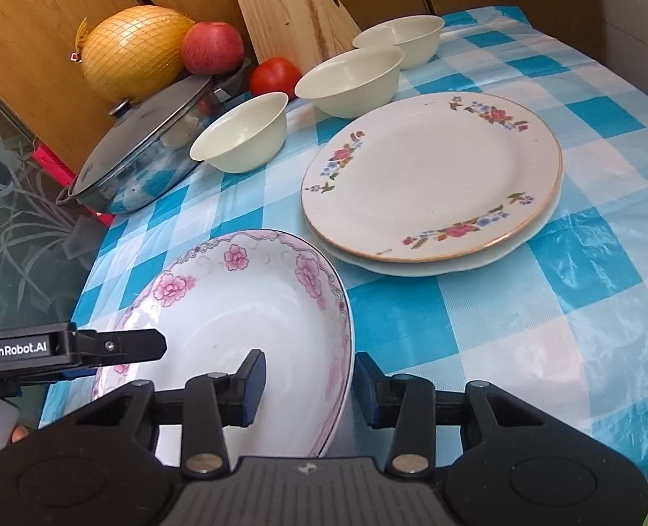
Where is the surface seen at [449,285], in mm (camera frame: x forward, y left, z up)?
(173, -65, -11)

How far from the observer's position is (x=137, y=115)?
0.370m

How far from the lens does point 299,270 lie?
17.3cm

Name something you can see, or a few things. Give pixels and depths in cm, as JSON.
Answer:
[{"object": "netted pomelo", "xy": [130, 53], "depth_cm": 32.9}, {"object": "apple", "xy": [212, 46], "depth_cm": 34.4}, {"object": "deep pink-flowered plate", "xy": [238, 309], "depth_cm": 19.4}, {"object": "wooden knife block", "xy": [285, 3], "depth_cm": 34.9}, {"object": "tomato", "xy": [273, 76], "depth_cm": 38.5}, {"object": "lidded metal pot", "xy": [148, 145], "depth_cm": 33.0}]

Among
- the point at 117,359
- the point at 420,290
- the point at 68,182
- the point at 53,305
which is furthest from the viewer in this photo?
the point at 68,182

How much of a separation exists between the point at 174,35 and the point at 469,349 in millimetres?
470

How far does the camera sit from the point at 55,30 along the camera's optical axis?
14.19 inches

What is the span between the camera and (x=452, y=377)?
0.144 meters

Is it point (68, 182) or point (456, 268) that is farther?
point (68, 182)

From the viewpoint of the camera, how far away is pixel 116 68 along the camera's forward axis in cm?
33.3

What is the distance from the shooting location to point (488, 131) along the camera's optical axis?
0.211 m

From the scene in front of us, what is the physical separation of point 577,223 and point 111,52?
49.6 cm

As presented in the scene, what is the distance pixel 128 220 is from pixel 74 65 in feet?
1.112

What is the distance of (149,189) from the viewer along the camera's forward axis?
37.3 centimetres

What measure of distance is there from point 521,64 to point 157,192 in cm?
43.9

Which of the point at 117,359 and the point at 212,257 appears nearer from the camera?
the point at 117,359

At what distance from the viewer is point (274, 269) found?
186 mm

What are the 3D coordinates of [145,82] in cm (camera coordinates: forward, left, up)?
(37.4, 23.1, 24.2)
